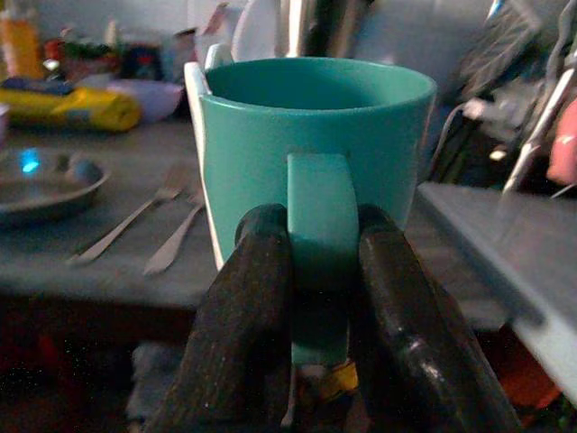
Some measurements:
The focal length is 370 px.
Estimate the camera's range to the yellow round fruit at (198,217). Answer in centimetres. not in view
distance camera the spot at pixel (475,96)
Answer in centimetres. 69.9
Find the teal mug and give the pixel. (311,135)
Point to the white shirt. not in view
